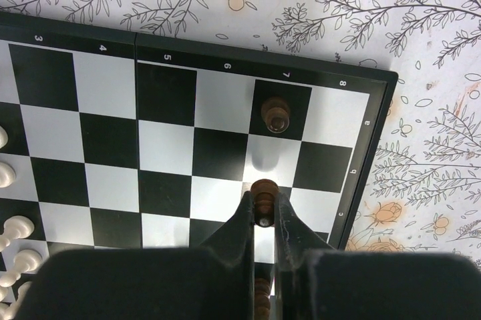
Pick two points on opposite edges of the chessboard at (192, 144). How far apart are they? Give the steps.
Physical size ≈ 21.7 cm
Edges: (6, 144), (375, 144)
Apparent size = 375 - 6 = 369 px
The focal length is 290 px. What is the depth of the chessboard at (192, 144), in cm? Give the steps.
Distance from the camera = focal length × physical size / apparent size = 290 × 21.7 / 369 = 17.1 cm
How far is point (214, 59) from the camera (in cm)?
15.2
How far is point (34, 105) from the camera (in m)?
0.16
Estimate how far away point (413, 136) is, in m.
0.19
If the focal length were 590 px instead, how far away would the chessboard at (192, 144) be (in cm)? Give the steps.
Distance from the camera = focal length × physical size / apparent size = 590 × 21.7 / 369 = 34.7 cm
